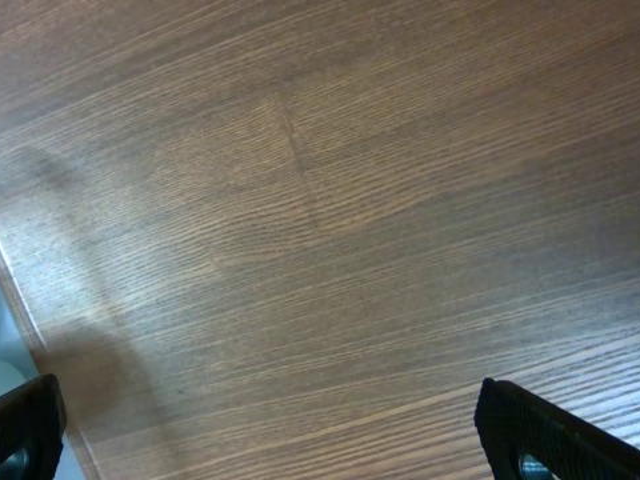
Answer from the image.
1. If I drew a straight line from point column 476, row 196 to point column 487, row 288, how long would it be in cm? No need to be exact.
6 cm
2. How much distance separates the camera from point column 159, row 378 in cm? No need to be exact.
29 cm
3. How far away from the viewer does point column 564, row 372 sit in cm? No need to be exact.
29 cm
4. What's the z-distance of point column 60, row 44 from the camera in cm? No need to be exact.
29 cm
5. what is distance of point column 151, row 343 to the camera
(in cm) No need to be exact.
29 cm
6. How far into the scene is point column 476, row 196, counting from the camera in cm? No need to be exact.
28 cm
